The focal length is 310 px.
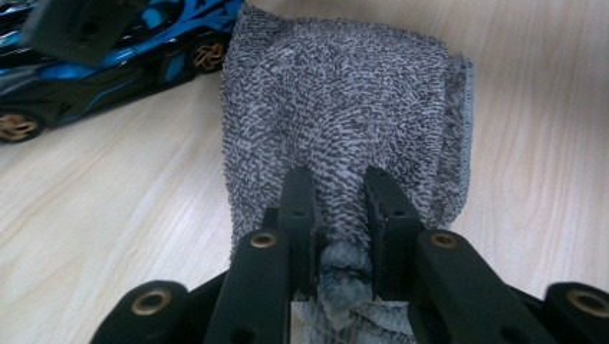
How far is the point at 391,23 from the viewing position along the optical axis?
0.194 meters

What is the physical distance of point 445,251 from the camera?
6.6cm

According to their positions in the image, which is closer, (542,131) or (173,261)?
(173,261)

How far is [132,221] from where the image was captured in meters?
0.133

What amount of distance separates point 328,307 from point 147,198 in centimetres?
9.7

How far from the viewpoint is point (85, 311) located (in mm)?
118

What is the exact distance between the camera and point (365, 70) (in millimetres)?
119

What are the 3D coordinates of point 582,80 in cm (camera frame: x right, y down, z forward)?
(16.9, -5.6, 18.8)

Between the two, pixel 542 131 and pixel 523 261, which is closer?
pixel 523 261

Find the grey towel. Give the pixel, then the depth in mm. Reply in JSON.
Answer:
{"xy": [345, 121], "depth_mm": 105}

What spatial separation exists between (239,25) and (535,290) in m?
0.181

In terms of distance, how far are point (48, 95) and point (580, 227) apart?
250 millimetres

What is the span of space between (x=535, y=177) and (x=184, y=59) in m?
0.186

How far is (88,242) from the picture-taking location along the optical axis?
0.128m

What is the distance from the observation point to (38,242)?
0.413 ft

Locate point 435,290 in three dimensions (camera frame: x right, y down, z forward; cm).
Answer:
(2.6, 2.3, 6.1)

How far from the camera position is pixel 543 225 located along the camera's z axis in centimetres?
14.9

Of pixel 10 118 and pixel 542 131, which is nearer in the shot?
pixel 10 118
